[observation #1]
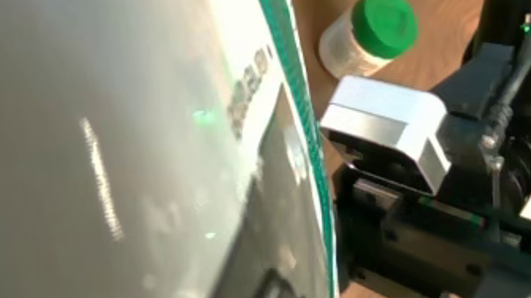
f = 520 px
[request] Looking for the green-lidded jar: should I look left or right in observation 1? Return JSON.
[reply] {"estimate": "right"}
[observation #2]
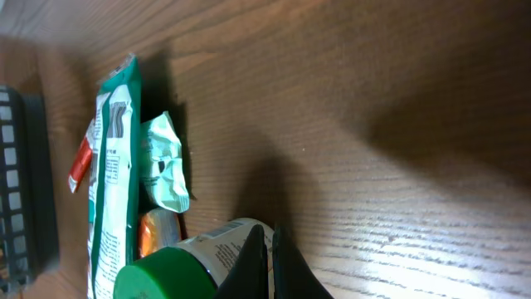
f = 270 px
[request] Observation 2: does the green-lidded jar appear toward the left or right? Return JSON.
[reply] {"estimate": "left"}
